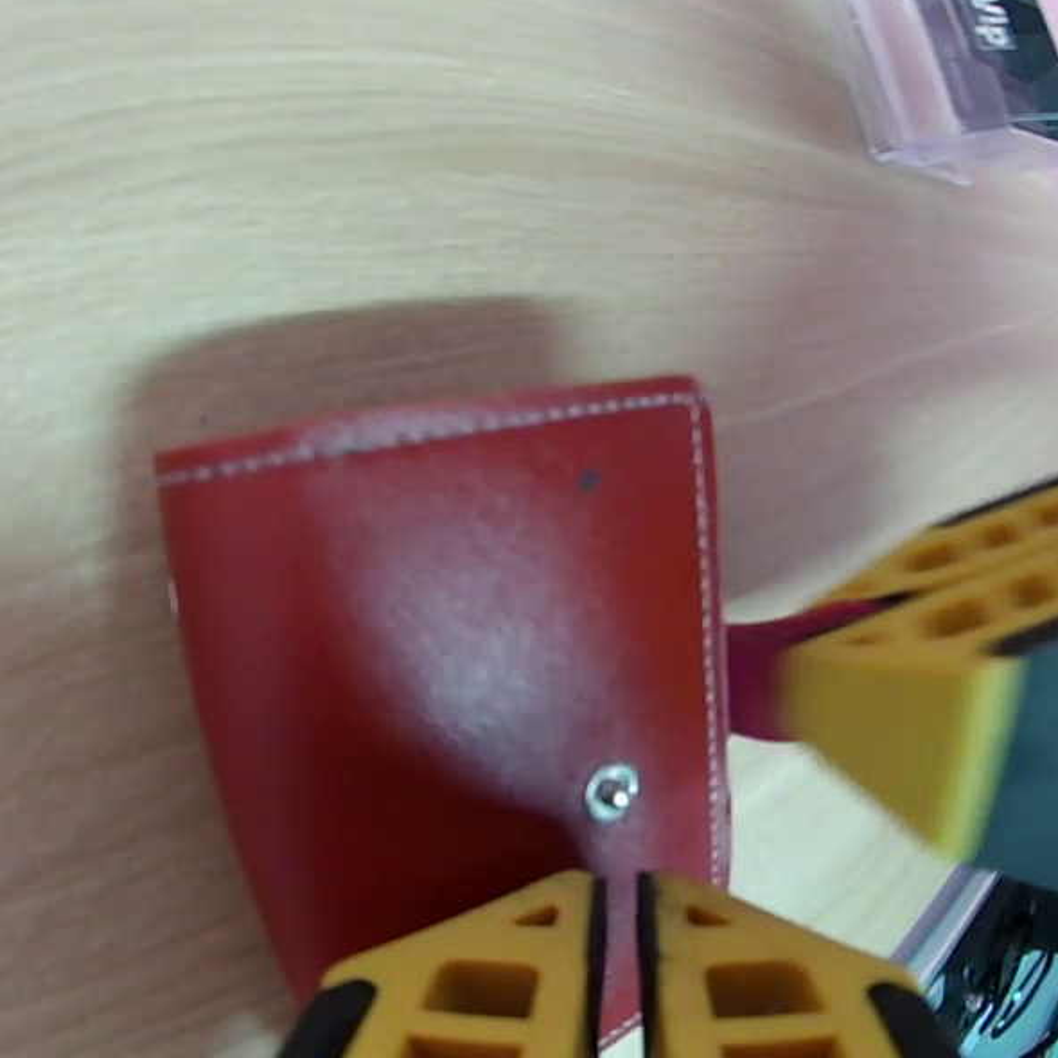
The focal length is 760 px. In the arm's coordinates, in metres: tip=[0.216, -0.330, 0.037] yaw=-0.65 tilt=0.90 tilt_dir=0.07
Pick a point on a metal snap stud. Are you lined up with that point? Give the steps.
Metal snap stud: at (611, 793)
Where the gripper would land if it went straight down: (490, 840)
Gap right in the picture: about 0.003 m
Gap up in the picture: about 0.014 m
Picture right, in the arm's axes = (cos(yaw), sin(yaw)) = (cos(-0.65), sin(-0.65)) = (0.796, -0.605)
Picture up, in the arm's axes = (-sin(yaw), cos(yaw)) = (0.605, 0.796)
Move = gap right * picture right + gap up * picture up = 0.003 * (0.796, -0.605) + 0.014 * (0.605, 0.796) = (0.011, 0.009) m
New position = tip + move = (0.216, -0.330) + (0.011, 0.009) = (0.227, -0.321) m
Length of the move = sqrt(0.011^2 + 0.009^2) = 0.014 m
Lined up (within 0.02 m)? 0.014 < 0.02, so yes
